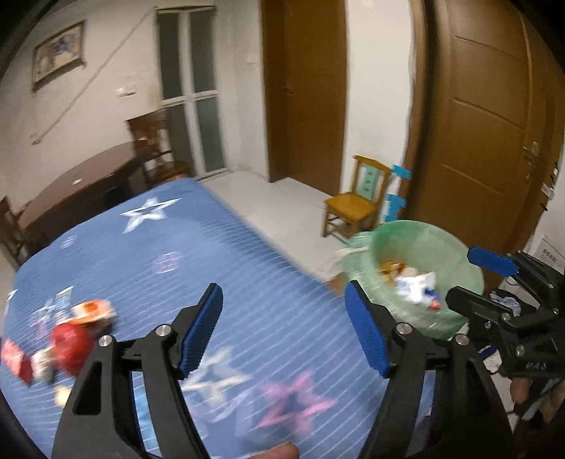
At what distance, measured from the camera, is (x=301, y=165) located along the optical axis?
2.239m

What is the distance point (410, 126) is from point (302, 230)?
3.627 feet

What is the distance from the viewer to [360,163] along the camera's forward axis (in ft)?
4.603

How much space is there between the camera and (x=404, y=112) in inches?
39.87

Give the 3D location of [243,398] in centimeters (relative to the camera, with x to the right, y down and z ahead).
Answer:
(-4.3, 17.2, 17.8)

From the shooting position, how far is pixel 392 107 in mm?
1060

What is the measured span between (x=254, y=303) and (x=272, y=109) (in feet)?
6.958

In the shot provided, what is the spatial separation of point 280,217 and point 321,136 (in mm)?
835

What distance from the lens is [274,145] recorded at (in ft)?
7.127

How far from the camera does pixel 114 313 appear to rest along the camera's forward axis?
0.251 meters

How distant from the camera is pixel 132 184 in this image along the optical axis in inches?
69.23

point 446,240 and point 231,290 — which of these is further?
point 446,240

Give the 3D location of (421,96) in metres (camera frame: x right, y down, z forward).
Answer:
(0.786, -0.793, 0.882)

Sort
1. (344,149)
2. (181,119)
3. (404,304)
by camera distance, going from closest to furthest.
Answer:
(404,304)
(344,149)
(181,119)

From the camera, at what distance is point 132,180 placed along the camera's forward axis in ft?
5.813

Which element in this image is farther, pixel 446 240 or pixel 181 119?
pixel 181 119

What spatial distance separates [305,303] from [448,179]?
1444 mm
